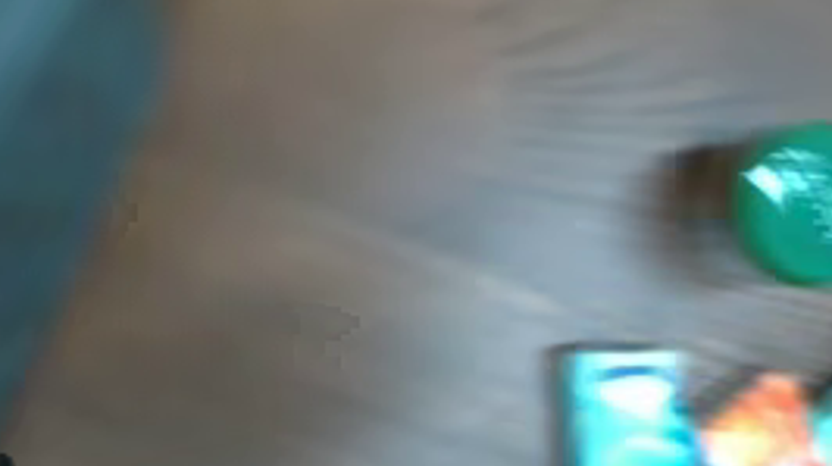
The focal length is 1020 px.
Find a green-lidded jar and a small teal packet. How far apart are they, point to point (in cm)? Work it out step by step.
Green-lidded jar: at (811, 204), depth ≈ 39.7 cm
Small teal packet: at (633, 430), depth ≈ 42.9 cm
Offset across the image ≈ 11.7 cm
Depth offset = 42.9 − 39.7 = 3.2 cm
Distance = √(offset across the image² + depth offset²) = √(11.7² + 3.2²) = 12.1 cm
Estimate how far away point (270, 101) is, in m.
0.466
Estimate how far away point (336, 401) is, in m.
0.449
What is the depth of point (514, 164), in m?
0.474
